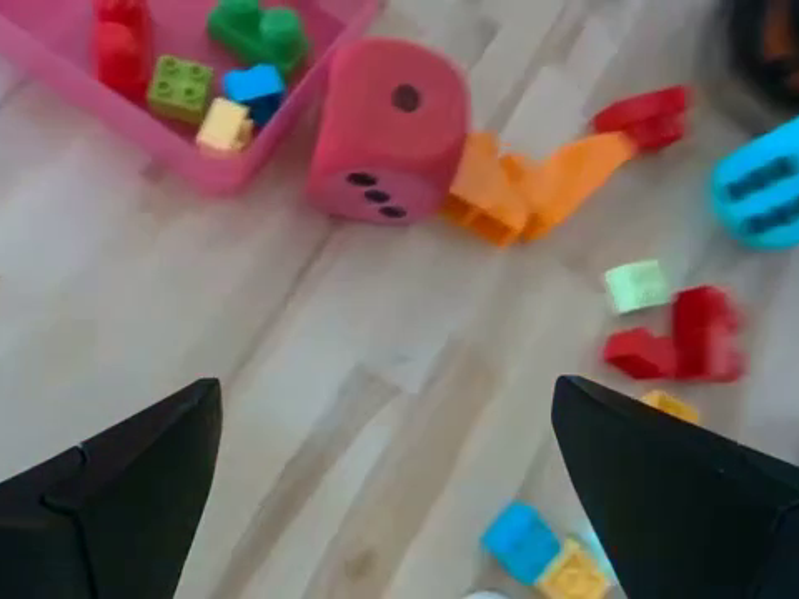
**Interpolating halfway from the red die near (395, 107) toward the small blue brick near (521, 541), is the new point to the left or right of where you started?**
right

**If the small blue brick near (521, 541) were used as a stand-in for the size of the red die near (395, 107), would that underestimate or overestimate the size of the red die near (395, 107)?**
underestimate

**The yellow brick near (225, 132) sits toward which compass direction, west or east, if this photo was taken with the camera level and looking south?**
east

**Turn the picture a quarter turn counterclockwise: would the red die near (395, 107) be below or above the small blue brick near (521, 541)?**
below

**Suppose a sheet of paper hides the photo's right half. Would most of the yellow brick near (225, 132) be hidden?**
no

**In a Cartesian frame with y pointing up over the image, would subtracting the y of the red die near (395, 107) from the y of the small blue brick near (521, 541) give a negative or positive number?**
negative

